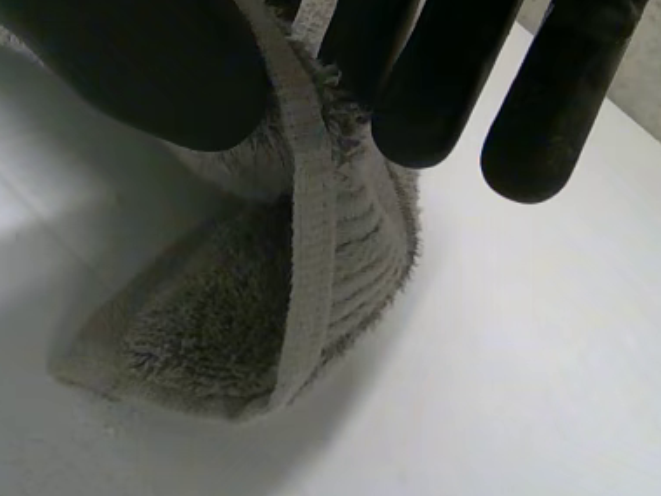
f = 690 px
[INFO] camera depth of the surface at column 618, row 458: 24.4 cm
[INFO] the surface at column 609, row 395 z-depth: 26.5 cm
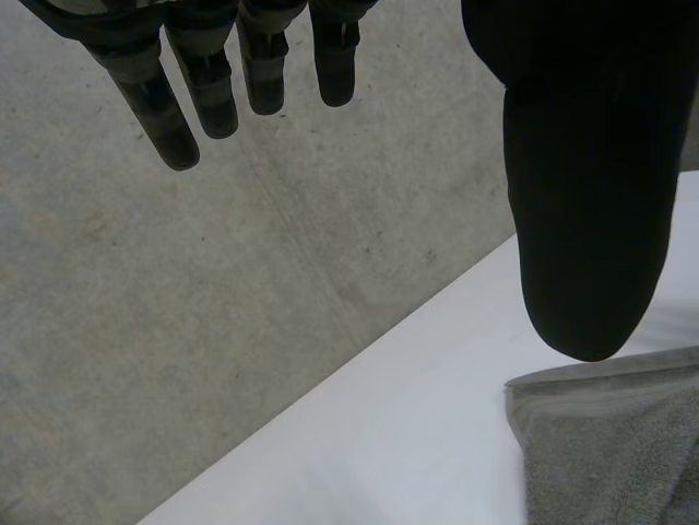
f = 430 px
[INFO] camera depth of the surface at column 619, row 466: 34.9 cm
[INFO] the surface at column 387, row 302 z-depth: 80.8 cm
